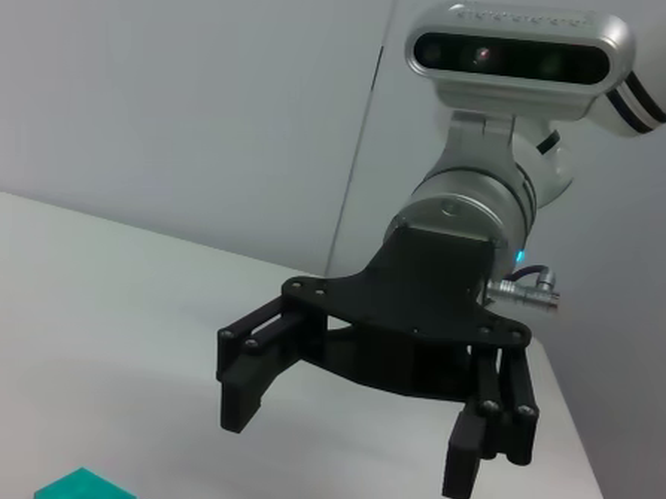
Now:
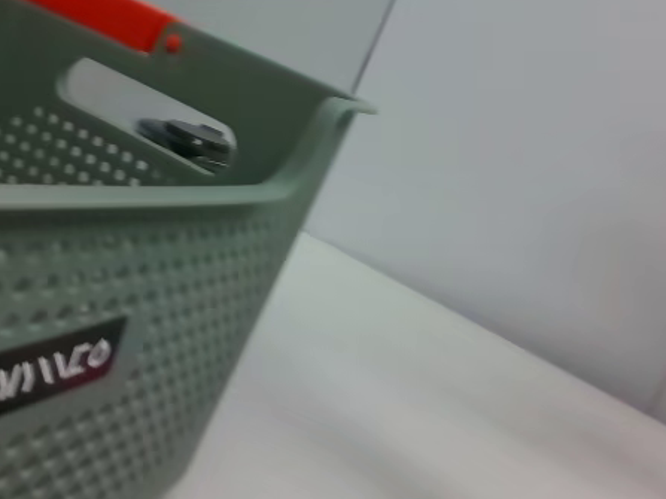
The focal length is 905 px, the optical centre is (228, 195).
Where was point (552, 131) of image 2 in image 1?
[176, 16]
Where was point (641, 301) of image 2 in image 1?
[295, 167]
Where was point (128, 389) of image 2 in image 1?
out of view
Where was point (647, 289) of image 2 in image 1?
[298, 155]
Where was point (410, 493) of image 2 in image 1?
[76, 455]
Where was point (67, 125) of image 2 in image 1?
out of view
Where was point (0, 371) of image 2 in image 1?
out of view
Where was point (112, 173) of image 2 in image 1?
out of view
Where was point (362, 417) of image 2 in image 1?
[18, 382]
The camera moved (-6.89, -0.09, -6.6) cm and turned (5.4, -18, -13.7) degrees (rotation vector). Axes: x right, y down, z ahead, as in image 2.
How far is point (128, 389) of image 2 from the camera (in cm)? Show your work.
Match in image 1: out of view, so can't triangulate
Depth by eye ≈ 29.9 cm
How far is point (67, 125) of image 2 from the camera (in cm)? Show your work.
Match in image 1: out of view, so can't triangulate
Depth by eye ≈ 47.5 cm
